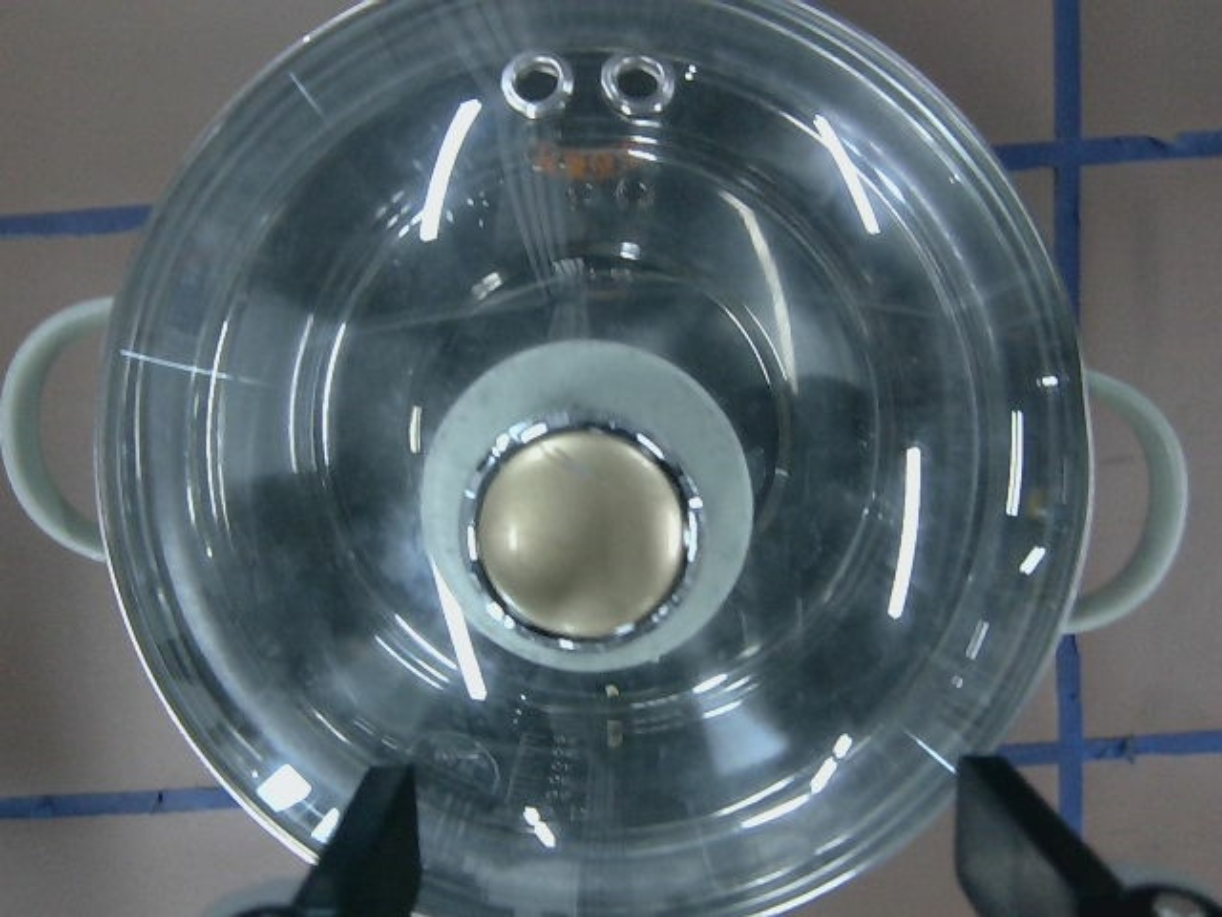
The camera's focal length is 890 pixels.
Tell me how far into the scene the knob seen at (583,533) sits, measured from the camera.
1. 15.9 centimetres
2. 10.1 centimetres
1
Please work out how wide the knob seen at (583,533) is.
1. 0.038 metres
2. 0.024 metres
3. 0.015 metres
1
